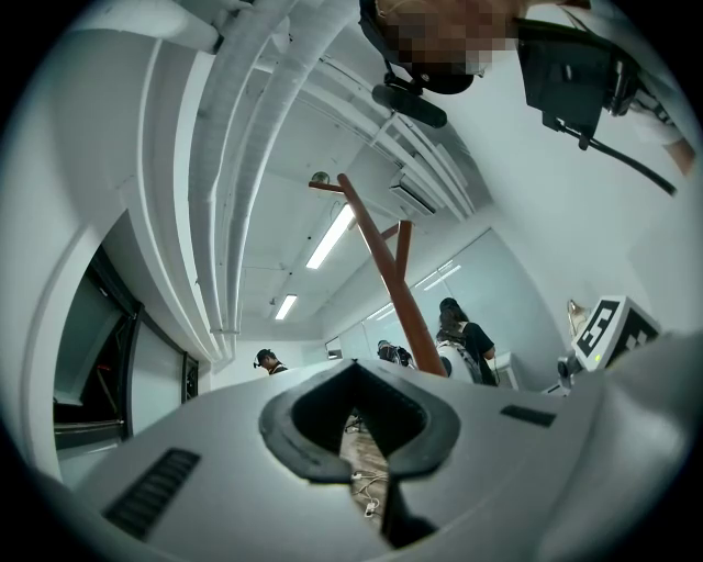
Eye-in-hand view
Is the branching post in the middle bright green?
No, the branching post is reddish-brown.
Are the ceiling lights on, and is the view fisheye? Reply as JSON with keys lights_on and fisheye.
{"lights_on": true, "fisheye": true}
What's the depth of pixel x=321, y=299 in this frame? Answer in a sentence.
The camera is 4.4 m from pixel x=321, y=299.
What's the range from the camera to pixel x=298, y=245? Tell me briefly.
Approximately 2.7 m.
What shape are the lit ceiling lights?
Long, thin rectangles
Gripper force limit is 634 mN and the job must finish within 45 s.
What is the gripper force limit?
The gripper force limit is 634 mN.
